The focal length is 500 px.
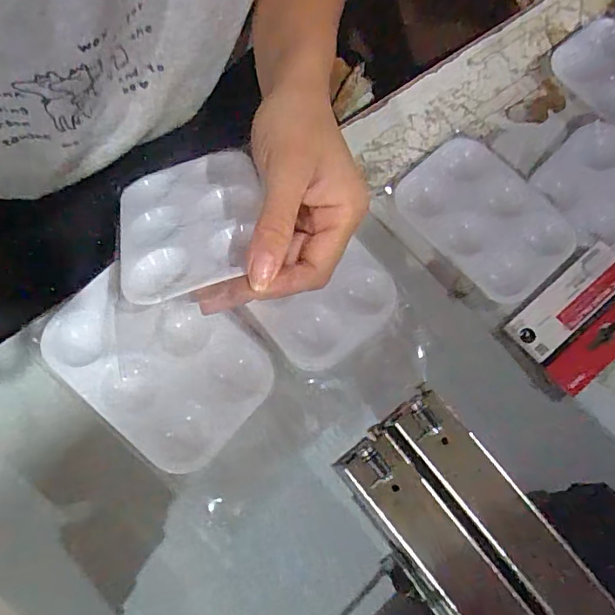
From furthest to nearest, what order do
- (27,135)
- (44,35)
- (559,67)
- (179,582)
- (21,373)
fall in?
(559,67) > (21,373) > (179,582) > (27,135) > (44,35)

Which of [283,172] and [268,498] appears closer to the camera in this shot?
[283,172]

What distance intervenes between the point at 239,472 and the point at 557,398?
0.717ft

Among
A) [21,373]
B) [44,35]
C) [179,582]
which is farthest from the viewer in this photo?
[21,373]

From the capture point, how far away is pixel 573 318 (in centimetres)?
35.3

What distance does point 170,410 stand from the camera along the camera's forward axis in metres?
0.283

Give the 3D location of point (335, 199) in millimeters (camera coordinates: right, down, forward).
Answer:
(14, -53, 245)

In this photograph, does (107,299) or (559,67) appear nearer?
(107,299)

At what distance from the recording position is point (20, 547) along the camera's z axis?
0.306m

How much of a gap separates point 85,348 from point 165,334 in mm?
46

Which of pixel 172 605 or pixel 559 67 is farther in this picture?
pixel 559 67

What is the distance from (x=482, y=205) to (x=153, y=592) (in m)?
0.342

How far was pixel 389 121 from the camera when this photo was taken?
16.06 inches

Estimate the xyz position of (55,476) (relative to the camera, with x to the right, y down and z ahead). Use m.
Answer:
(-0.162, 0.108, 0.322)

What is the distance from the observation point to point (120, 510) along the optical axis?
1.038ft

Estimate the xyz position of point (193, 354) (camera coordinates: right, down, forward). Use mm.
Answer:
(-66, 28, 293)

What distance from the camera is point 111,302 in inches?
11.73

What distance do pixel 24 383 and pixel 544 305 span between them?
0.361m

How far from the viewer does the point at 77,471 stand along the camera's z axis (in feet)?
1.059

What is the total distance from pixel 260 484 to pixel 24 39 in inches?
10.42

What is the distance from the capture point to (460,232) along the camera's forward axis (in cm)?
37.2

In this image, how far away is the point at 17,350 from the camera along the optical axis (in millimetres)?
342

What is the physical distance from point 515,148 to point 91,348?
1.125 ft
